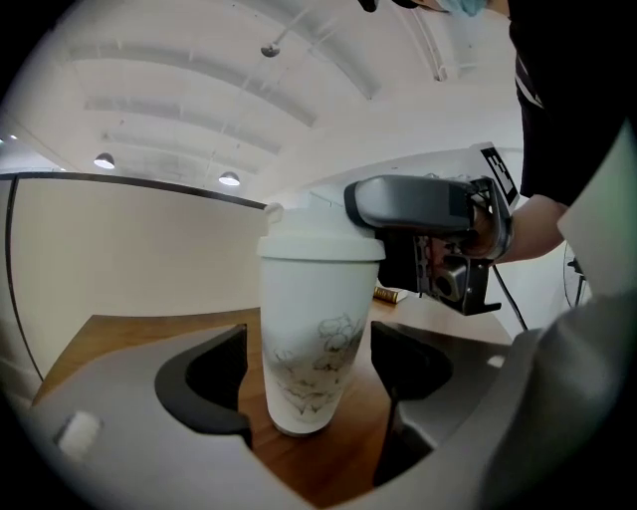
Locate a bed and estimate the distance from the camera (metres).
bed not found
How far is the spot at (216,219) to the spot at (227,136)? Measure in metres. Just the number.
4.325
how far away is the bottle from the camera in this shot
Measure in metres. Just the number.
0.073
